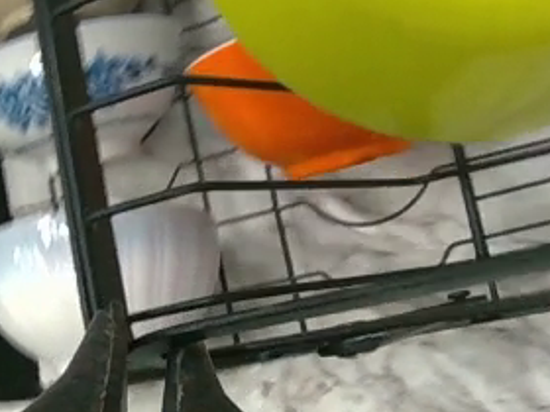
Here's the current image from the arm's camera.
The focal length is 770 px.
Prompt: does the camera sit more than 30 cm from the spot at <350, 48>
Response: no

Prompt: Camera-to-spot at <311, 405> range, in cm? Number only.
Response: 39.8

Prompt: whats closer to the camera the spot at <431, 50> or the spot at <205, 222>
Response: spot at <431, 50>

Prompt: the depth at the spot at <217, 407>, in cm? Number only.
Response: 9.8

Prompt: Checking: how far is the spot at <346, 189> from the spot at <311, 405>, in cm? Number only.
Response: 11.3

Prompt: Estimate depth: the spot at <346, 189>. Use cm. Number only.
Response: 40.1

